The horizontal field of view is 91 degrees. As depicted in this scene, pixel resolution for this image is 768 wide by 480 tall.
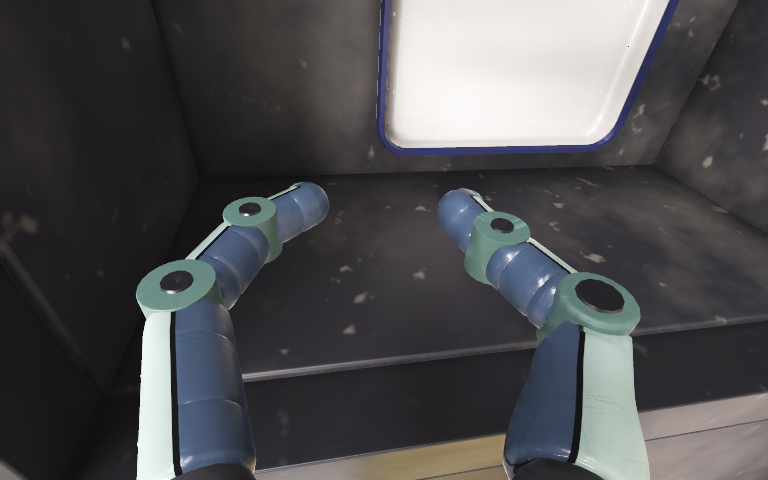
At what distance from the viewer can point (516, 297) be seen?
0.070 meters

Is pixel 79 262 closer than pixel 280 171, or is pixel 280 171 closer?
pixel 79 262

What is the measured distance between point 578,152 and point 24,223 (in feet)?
1.110

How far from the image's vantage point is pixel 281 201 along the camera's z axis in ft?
0.266

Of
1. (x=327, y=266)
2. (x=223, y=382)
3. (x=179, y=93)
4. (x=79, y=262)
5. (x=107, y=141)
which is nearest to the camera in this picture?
(x=223, y=382)

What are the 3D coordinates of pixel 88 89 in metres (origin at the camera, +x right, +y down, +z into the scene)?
(-0.110, -0.056, 0.141)

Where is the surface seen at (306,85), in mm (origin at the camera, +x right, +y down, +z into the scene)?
(-50, -100, 243)

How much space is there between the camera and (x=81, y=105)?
0.445ft

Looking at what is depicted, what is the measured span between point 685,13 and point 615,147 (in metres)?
0.097

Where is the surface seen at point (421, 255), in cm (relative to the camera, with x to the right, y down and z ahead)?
(2.1, 0.9, 21.6)

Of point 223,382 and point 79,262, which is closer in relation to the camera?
point 223,382

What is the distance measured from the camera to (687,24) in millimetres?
261

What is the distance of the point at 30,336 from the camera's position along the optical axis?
0.110m

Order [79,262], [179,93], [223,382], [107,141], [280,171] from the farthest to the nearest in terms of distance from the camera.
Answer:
[280,171]
[179,93]
[107,141]
[79,262]
[223,382]

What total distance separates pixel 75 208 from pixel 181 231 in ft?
0.309

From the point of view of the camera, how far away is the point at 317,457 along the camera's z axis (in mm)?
130

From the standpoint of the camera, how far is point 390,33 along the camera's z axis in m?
0.215

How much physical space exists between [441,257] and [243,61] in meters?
0.168

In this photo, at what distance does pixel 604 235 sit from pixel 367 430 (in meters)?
0.194

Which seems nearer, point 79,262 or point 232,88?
point 79,262

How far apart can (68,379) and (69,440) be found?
0.064 feet

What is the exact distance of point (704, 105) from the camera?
28.5 cm

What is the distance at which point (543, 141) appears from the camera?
0.286 meters
